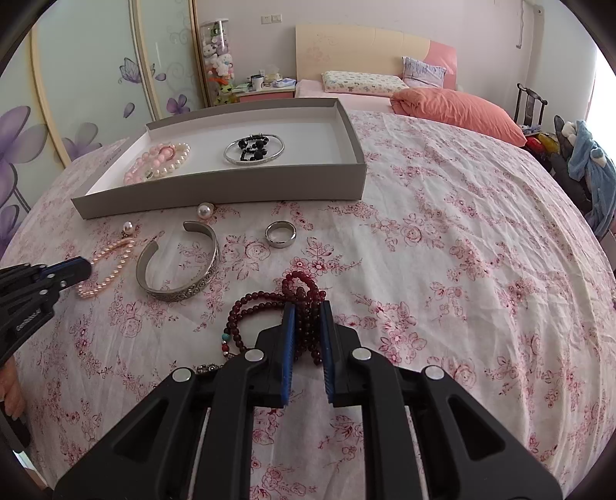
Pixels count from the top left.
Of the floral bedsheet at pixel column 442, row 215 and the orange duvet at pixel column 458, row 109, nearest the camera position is the floral bedsheet.
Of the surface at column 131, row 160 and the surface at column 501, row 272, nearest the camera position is the surface at column 501, row 272.
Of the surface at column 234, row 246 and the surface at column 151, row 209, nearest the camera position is the surface at column 234, row 246.
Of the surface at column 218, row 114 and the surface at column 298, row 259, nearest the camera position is the surface at column 298, row 259.
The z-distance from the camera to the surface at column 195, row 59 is 56 in.
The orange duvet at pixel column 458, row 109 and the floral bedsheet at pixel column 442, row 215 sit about 42 in from each other.
